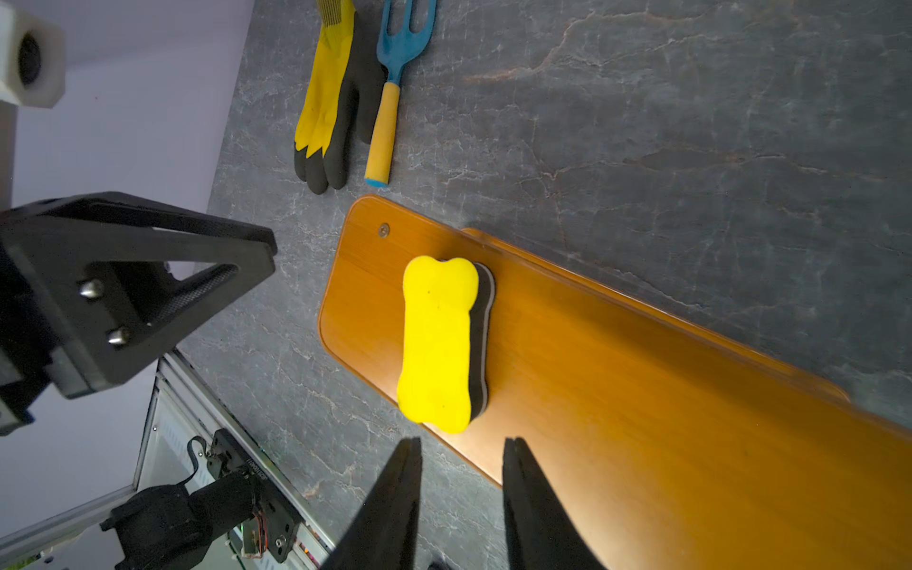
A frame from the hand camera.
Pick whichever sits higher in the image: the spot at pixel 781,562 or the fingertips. the fingertips
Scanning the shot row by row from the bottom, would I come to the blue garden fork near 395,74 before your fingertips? no
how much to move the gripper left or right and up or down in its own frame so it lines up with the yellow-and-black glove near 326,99 left: 158 mm; up: 94 mm
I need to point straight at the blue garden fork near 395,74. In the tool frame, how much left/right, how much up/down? left: 71 mm; up: 116 mm
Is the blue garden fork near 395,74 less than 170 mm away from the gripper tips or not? no
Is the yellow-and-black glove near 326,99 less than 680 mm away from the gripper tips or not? yes
